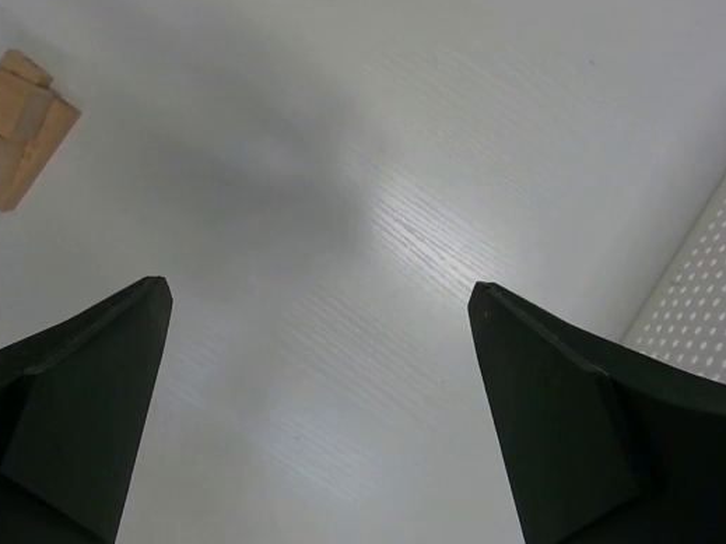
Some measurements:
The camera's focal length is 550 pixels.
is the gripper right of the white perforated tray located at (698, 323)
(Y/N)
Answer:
N.
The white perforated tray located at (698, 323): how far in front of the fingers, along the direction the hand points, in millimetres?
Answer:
71
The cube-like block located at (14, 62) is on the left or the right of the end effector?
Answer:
left
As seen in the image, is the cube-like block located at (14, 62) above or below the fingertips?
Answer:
Above.
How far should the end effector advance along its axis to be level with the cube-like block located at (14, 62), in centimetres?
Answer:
19.4
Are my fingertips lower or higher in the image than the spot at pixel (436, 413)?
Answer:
Higher.
